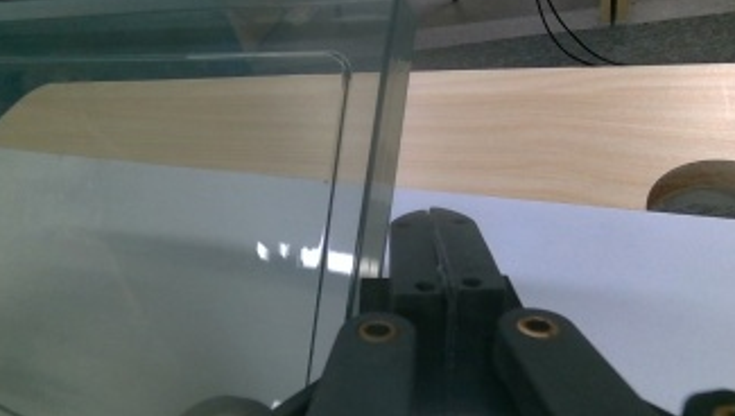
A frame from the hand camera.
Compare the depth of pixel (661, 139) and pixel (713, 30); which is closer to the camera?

Pixel (661, 139)

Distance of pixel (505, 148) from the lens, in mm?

231 millimetres

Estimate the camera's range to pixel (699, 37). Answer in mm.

1163 millimetres

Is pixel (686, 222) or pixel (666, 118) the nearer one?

Pixel (686, 222)

